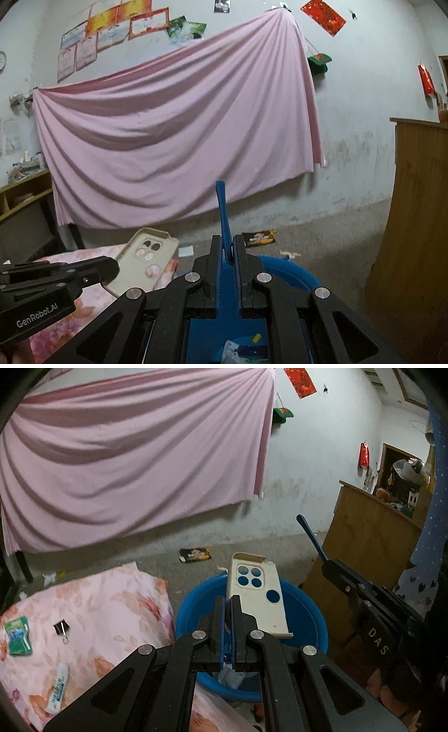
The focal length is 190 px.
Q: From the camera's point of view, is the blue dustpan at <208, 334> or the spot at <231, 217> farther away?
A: The spot at <231, 217>
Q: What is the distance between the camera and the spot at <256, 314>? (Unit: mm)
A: 62 millimeters
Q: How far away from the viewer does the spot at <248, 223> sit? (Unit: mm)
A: 1211 millimeters
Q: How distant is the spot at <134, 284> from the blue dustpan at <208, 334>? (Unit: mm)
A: 325 millimeters
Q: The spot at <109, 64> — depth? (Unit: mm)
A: 875 millimeters
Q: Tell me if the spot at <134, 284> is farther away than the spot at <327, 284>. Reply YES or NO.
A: NO
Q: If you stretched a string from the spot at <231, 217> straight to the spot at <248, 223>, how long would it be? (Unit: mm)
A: 127 millimeters
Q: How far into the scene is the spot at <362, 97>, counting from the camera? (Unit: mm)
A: 1028 millimeters
